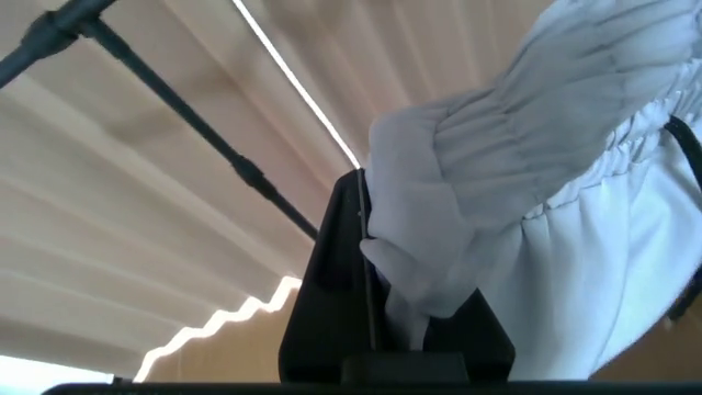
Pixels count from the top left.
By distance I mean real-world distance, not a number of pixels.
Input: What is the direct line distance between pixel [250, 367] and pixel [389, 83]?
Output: Roughly 110.6 centimeters
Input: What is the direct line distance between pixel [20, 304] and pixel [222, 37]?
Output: Roughly 98.8 centimeters
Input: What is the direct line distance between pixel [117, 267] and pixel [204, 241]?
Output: Roughly 25.2 centimeters
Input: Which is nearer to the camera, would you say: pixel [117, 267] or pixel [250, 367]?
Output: Pixel [117, 267]
